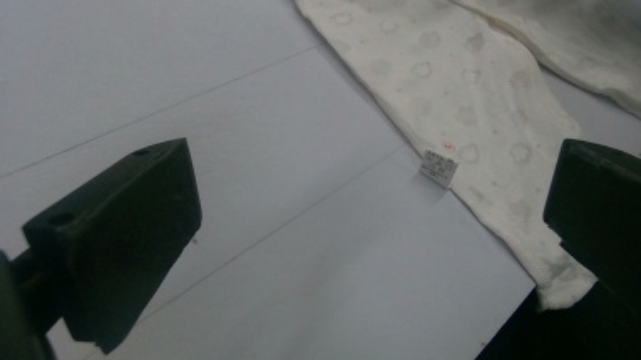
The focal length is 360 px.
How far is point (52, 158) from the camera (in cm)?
17.2
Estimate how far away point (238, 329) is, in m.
0.15
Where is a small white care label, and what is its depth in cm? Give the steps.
Pixel: (439, 166)
Endpoints: (422, 162), (453, 176)
Size in pixels = √((453 − 422)² + (176 − 162)²) = 34 px
True size ≈ 1.8 cm
Depth = focal length × true size ÷ size in pixels = 360 × 1.8 ÷ 34 = 19.1 cm
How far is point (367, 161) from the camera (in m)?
0.21
